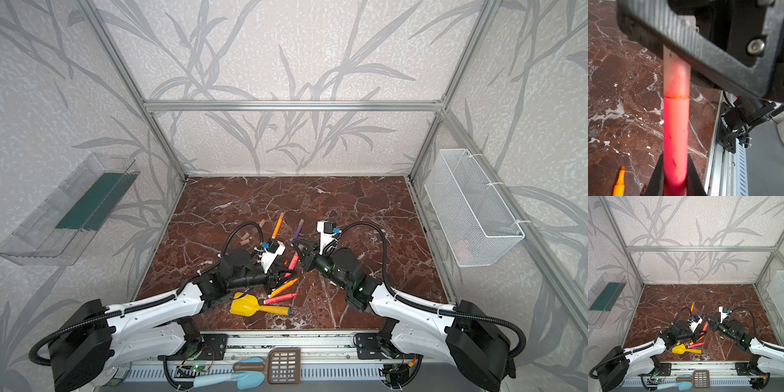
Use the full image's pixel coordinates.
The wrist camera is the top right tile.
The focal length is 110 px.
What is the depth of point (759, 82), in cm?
6.1
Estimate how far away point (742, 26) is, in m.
0.063
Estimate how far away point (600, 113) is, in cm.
23.8
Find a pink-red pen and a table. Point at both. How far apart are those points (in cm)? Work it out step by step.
Pink-red pen: pixel (675, 129), depth: about 5.9 cm
Table: pixel (595, 85), depth: about 26.9 cm
Offset in the image plane: about 20.1 cm
Depth offset = 26.9 - 5.9 = 21.0 cm
Distance = sqrt(offset in the image plane^2 + depth offset^2) = sqrt(20.1^2 + 21.0^2) = 29.1 cm
